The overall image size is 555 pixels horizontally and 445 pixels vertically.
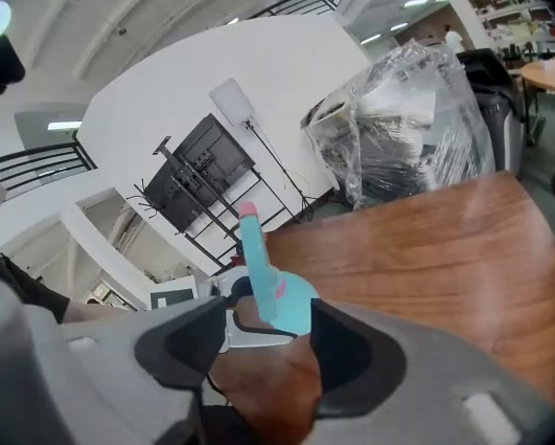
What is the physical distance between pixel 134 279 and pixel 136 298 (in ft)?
0.912

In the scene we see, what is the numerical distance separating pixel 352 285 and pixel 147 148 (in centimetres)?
207.7

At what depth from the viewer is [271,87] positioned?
4.304ft

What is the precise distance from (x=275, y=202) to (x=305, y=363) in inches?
63.09

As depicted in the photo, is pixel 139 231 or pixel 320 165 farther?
pixel 139 231

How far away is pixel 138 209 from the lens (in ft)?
5.267

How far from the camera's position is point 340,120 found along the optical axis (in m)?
0.411

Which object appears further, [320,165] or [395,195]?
[320,165]

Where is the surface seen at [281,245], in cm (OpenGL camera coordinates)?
(1.6, -8.9, -60.4)

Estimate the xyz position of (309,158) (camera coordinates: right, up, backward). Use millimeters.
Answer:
(358, 693, -1642)

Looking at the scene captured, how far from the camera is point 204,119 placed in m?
1.269

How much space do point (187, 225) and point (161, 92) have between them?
1507 mm

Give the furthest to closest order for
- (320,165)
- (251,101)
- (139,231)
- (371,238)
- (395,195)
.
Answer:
(139,231) → (320,165) → (251,101) → (395,195) → (371,238)

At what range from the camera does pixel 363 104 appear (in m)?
0.337

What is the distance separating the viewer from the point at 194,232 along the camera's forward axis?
173.5cm

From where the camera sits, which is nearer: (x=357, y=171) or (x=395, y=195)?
(x=357, y=171)

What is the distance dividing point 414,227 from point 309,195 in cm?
155.1

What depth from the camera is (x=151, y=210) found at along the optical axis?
1643 millimetres

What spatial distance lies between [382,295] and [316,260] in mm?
204

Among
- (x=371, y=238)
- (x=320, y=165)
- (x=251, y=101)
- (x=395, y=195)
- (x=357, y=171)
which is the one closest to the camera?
(x=371, y=238)

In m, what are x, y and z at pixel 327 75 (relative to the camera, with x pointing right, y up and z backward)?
(0.583, 1.615, -1.341)

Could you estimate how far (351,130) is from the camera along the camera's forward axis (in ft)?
1.292

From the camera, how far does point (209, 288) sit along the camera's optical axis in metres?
0.183
